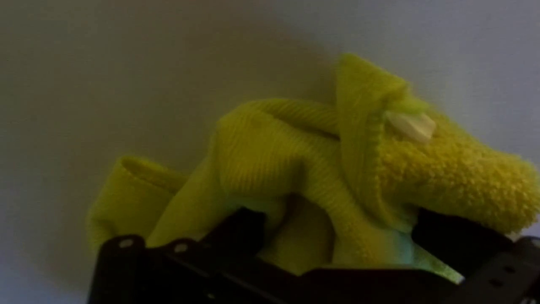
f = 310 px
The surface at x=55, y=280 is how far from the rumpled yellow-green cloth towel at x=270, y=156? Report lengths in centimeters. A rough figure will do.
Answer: 14 centimeters.
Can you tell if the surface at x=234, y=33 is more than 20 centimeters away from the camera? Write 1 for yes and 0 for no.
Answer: 0
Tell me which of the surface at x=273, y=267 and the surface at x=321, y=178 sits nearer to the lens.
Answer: The surface at x=273, y=267.
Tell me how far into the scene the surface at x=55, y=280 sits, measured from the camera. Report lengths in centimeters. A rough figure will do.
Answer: 17 centimeters.
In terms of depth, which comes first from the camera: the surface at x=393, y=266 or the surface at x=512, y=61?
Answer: The surface at x=393, y=266.
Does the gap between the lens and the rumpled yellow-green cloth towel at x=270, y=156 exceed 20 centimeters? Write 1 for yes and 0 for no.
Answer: 0
